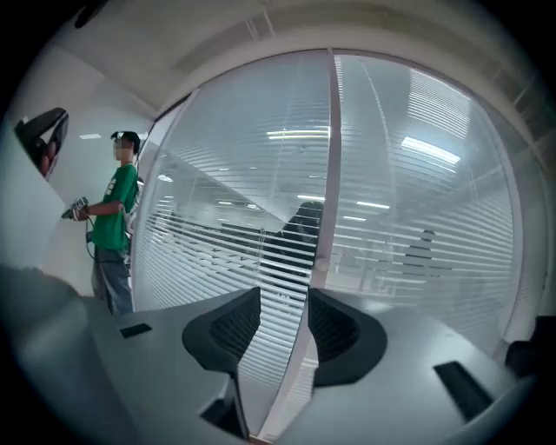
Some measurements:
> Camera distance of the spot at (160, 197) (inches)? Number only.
17.5
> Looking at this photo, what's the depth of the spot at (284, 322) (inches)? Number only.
9.4
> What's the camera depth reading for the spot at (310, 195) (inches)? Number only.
10.4
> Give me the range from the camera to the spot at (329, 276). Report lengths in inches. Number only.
9.1
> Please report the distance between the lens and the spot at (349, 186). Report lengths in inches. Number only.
9.5
